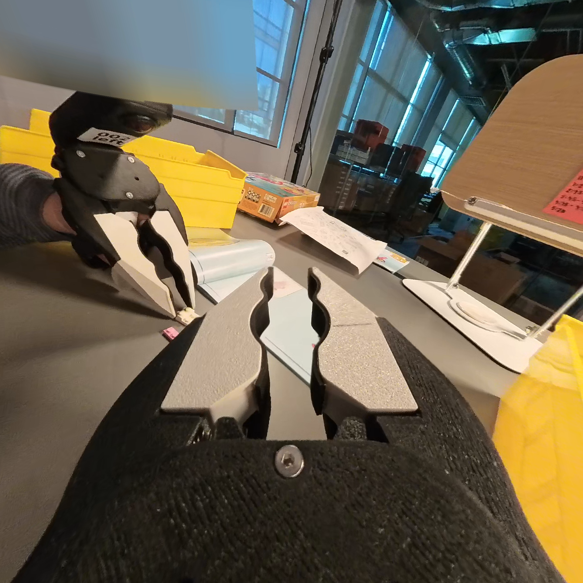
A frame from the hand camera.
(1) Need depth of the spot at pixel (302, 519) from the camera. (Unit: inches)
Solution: ~1.7 inches
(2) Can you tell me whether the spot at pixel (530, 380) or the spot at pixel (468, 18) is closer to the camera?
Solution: the spot at pixel (530, 380)
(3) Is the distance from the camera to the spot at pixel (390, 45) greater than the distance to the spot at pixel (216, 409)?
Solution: yep
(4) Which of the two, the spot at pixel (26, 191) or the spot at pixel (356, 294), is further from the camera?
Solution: the spot at pixel (356, 294)
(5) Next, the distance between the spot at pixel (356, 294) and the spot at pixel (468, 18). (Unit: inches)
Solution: ~188.5 inches
